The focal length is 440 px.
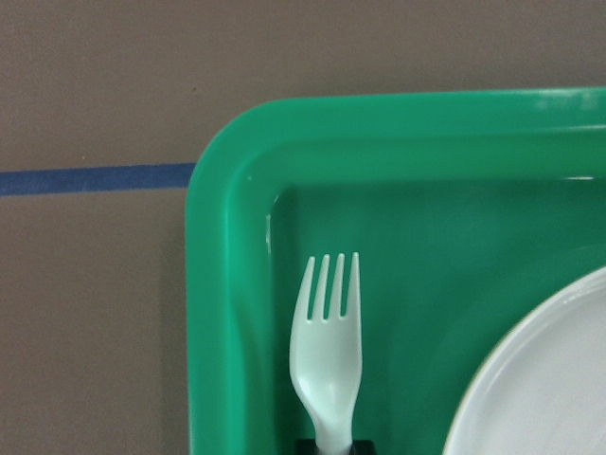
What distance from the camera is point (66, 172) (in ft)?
0.595

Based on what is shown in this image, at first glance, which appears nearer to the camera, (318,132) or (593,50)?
(318,132)

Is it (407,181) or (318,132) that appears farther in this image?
(407,181)

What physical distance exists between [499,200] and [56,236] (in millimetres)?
178

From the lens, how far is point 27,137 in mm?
183

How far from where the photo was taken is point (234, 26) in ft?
0.587

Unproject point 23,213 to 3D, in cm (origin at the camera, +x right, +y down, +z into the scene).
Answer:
(-11.6, -0.6, 18.2)

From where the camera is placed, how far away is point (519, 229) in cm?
16.8

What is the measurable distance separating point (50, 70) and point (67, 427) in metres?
0.148

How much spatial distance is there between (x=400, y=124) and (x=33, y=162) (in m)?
0.149

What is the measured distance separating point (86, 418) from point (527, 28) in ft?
0.773

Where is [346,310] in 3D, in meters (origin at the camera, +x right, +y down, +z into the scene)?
(0.016, 0.030, 0.160)

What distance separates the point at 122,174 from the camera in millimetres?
180

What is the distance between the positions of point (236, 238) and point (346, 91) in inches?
2.95

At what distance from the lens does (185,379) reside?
0.579 ft

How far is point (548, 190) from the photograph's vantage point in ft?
0.549

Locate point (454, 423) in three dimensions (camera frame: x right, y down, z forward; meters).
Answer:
(0.053, 0.067, 0.152)

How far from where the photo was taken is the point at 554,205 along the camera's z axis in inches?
6.58

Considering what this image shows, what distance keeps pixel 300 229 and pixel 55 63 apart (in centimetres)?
12.4

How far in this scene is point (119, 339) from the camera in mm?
179
